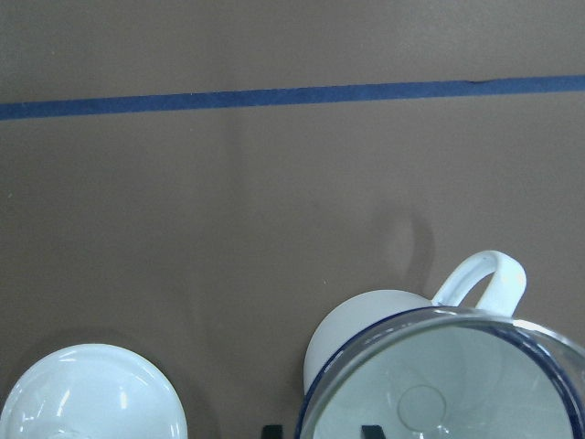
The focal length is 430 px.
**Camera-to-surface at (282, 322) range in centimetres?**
25 centimeters

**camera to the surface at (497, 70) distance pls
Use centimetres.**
25 centimeters

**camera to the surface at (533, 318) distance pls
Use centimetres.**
25 centimeters

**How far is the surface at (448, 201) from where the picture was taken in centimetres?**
25 centimeters

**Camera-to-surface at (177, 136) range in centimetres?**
25 centimeters

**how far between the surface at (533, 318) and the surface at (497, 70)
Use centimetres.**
15 centimeters

